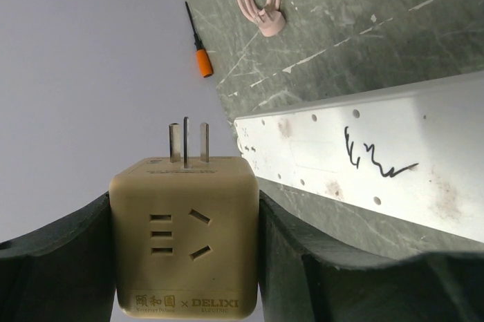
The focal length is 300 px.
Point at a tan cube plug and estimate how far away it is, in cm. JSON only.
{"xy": [184, 239], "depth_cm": 10.9}
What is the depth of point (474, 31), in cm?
24.5
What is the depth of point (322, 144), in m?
0.226
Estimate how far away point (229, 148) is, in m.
0.758
